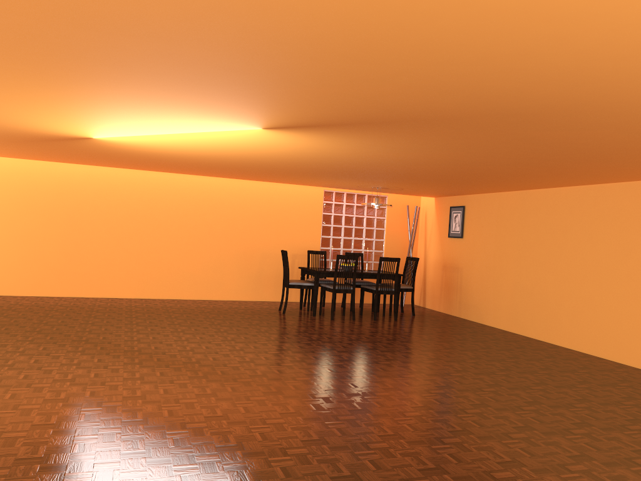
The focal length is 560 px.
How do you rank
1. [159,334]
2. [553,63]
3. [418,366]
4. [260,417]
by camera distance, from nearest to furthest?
[553,63] → [260,417] → [418,366] → [159,334]

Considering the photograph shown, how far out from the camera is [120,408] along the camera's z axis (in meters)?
3.07

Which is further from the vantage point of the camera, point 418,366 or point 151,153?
point 151,153

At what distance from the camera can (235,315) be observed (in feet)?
21.7

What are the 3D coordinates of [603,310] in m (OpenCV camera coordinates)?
(2.78, 0.69, 5.45)

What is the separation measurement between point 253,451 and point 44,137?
3564mm

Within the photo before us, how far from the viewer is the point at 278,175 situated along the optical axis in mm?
6677

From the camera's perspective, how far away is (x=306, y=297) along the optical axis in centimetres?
783

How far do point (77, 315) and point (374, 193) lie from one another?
468cm

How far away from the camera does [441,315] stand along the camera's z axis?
7.80 meters

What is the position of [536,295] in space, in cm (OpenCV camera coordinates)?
(247, 63, 634)

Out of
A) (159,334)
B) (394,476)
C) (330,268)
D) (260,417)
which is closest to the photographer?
(394,476)

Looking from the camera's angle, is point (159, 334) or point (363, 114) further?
point (159, 334)

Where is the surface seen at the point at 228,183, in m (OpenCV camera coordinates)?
(-1.32, -0.82, 7.96)

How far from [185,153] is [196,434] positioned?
3163 mm

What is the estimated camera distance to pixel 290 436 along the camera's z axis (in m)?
2.80

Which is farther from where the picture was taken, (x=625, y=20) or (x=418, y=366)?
(x=418, y=366)

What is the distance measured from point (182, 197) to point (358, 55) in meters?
6.01

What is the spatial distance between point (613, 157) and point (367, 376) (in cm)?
238

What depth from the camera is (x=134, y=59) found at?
7.70ft

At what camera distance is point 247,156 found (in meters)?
5.17

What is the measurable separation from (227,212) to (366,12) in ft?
21.1

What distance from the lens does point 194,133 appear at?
13.5ft
